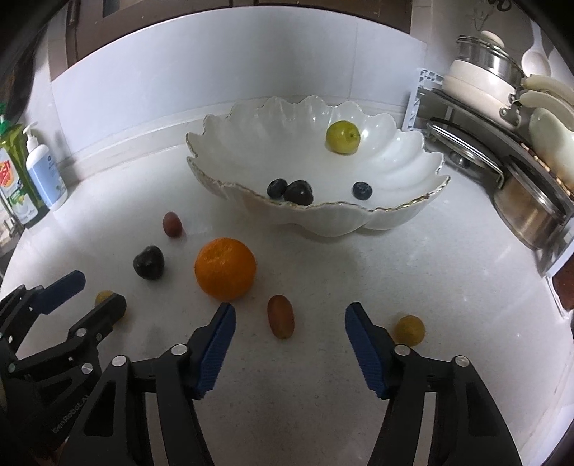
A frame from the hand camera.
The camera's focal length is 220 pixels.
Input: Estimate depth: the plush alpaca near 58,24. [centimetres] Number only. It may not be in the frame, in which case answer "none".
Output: none
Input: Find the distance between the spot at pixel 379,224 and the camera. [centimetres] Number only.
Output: 15.7
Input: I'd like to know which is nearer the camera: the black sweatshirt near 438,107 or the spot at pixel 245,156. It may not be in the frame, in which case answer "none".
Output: none
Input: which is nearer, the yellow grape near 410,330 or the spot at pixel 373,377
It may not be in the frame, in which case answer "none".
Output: spot at pixel 373,377
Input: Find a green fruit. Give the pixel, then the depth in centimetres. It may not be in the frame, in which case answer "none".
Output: 343,137, 26.4 cm
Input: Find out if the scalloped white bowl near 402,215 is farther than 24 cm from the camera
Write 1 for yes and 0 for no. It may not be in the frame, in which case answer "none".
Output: 0
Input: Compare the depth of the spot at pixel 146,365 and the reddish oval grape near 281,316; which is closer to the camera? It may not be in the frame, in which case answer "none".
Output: spot at pixel 146,365
